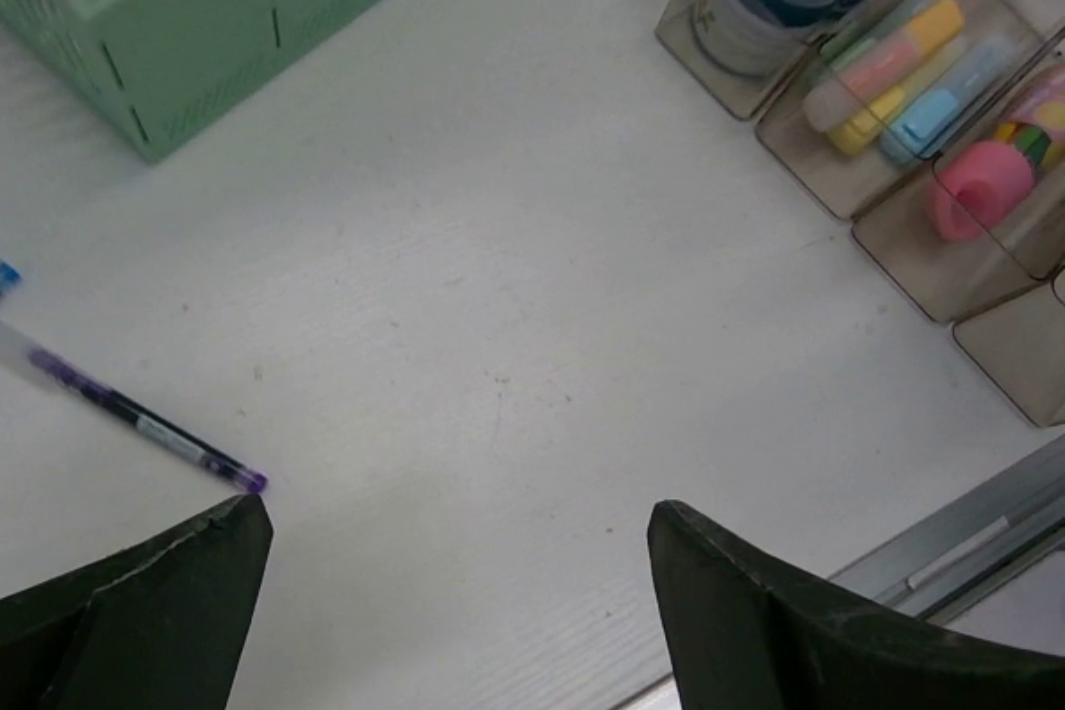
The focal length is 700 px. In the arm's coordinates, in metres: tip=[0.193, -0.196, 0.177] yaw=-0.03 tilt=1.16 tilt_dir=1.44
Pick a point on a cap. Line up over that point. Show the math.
Cap: at (990, 179)
Going straight down, the gripper lands at: (389, 568)
Gap right in the picture ~ 0.298 m
Gap up in the picture ~ 0.199 m
Picture right, in the arm's axes = (cos(yaw), sin(yaw)) = (cos(-0.03), sin(-0.03)) = (1.000, -0.030)
Picture up, in the arm's axes = (-sin(yaw), cos(yaw)) = (0.030, 1.000)
Move = gap right * picture right + gap up * picture up = 0.298 * (1.000, -0.030) + 0.199 * (0.030, 1.000) = (0.304, 0.190) m
Goal = tip + move = (0.193, -0.196) + (0.304, 0.190) = (0.497, -0.006) m
Length of the move = sqrt(0.304**2 + 0.190**2) = 0.358 m
Lined up to begin with (within 0.02 m)? 0.358 >= 0.02, so no
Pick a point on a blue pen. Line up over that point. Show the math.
Blue pen: at (924, 129)
Going straight down, the gripper lands at: (389, 568)
Gap right in the picture ~ 0.287 m
Gap up in the picture ~ 0.245 m
Picture right, in the arm's axes = (cos(yaw), sin(yaw)) = (cos(-0.03), sin(-0.03)) = (1.000, -0.030)
Picture up, in the arm's axes = (-sin(yaw), cos(yaw)) = (0.030, 1.000)
Move = gap right * picture right + gap up * picture up = 0.287 * (1.000, -0.030) + 0.245 * (0.030, 1.000) = (0.294, 0.236) m
Goal = tip + move = (0.193, -0.196) + (0.294, 0.236) = (0.487, 0.040) m
Length of the move = sqrt(0.294**2 + 0.236**2) = 0.377 m
Lined up to begin with (within 0.02 m)? 0.377 >= 0.02, so no
